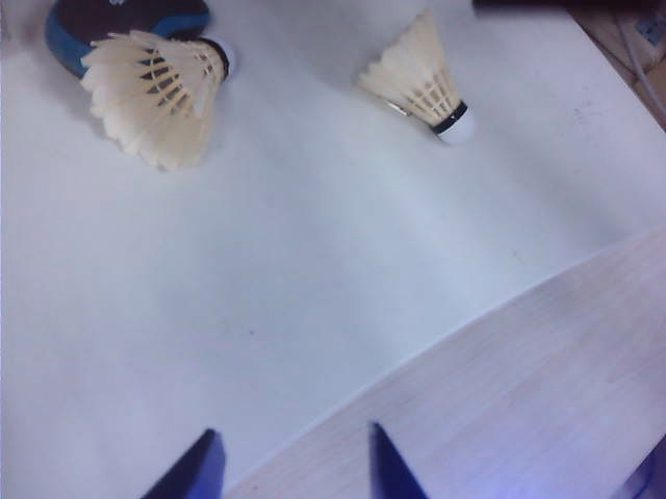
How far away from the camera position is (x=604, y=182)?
0.389 metres

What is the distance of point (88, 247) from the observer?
0.221 m

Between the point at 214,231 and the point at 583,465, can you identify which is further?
the point at 583,465

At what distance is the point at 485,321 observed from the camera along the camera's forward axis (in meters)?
0.358

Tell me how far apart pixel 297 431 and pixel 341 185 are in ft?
0.473

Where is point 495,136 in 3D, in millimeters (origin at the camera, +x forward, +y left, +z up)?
(363, -118, 88)

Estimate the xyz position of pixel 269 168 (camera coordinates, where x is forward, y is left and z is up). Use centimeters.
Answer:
(27.6, 4.3, 4.8)

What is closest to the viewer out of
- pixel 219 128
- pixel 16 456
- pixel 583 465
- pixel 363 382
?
pixel 16 456

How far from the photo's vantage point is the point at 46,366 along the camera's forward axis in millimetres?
195

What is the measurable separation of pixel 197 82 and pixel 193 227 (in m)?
0.072

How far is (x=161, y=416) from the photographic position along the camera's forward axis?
0.664 feet

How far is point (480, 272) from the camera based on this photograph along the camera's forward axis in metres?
0.301

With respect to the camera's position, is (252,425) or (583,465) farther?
(583,465)

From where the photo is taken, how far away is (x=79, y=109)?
24.8cm

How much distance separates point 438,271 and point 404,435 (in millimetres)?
106

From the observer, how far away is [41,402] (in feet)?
0.620

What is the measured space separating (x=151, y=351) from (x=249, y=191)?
10.0 cm
